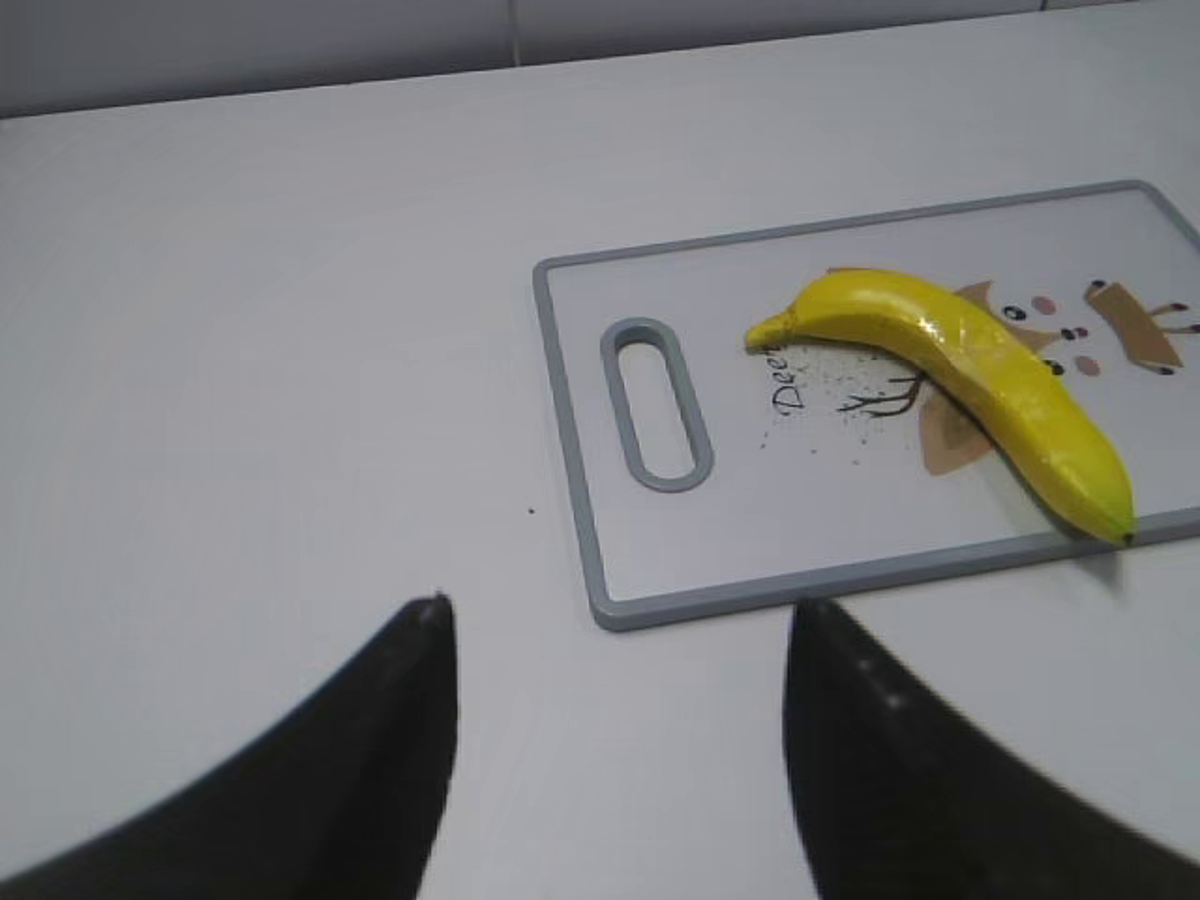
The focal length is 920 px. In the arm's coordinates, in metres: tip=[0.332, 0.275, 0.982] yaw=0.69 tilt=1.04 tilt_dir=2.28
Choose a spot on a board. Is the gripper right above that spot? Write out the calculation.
Board: pixel (619, 563)
Where the gripper would land: below the image
Gap right in the image ~ -0.003 m
Gap up in the image ~ 0.147 m
Image right, in the arm's axes = (cos(yaw), sin(yaw)) = (cos(0.69), sin(0.69)) = (0.771, 0.637)
Image up, in the arm's axes = (-sin(yaw), cos(yaw)) = (-0.637, 0.771)
Move = gap right * image right + gap up * image up = -0.003 * (0.771, 0.637) + 0.147 * (-0.637, 0.771) = (-0.096, 0.111) m
Target = tip + move = (0.332, 0.275) + (-0.096, 0.111) = (0.236, 0.386) m
Length of the move = sqrt((-0.096)**2 + 0.111**2) = 0.147 m
Lined up (within 0.02 m)? 0.147 >= 0.02, so no
